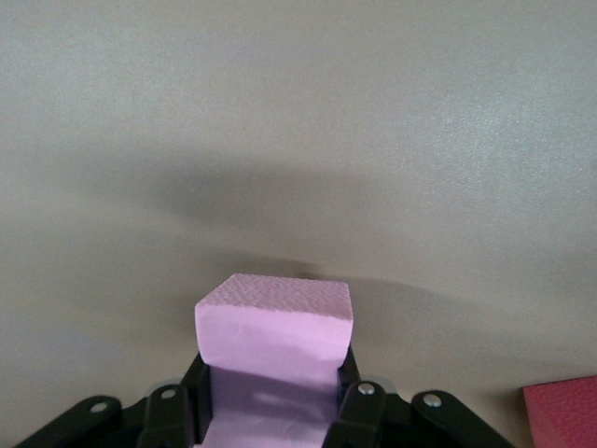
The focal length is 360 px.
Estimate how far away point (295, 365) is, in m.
0.125
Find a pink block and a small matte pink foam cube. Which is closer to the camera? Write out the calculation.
Pink block: at (561, 408), depth: about 20.1 cm
Small matte pink foam cube: at (281, 329), depth: about 12.3 cm
Comparison: 12.3 < 20.1
Closer: small matte pink foam cube
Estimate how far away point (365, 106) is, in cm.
20.8
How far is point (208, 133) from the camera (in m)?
0.225
